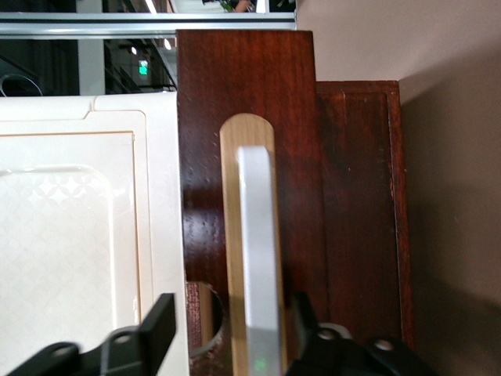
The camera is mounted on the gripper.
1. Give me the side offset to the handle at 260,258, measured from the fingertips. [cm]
Right by 1.5 cm.
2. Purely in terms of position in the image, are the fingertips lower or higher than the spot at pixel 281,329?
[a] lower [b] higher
[b]
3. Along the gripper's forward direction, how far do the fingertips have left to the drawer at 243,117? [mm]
14 mm.
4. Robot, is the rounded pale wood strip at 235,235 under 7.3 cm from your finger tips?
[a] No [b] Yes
[b]
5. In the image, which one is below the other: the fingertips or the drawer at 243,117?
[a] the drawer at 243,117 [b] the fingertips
[b]
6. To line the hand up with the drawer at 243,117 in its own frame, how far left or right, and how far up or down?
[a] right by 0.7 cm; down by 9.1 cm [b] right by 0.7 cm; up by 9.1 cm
[b]
